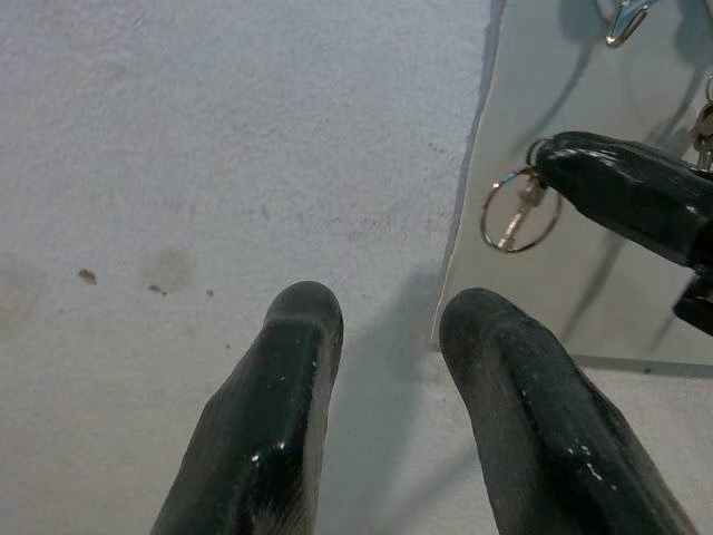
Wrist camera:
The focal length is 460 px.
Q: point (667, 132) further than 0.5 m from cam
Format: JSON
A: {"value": false}
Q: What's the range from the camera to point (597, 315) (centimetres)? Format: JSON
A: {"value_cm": 24.6}
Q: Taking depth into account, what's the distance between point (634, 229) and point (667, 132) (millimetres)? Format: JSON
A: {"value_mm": 105}
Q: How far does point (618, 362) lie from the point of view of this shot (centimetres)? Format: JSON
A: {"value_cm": 26.1}
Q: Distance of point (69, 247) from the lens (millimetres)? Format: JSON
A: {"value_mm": 216}
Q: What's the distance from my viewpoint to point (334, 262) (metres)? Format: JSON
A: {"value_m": 0.225}
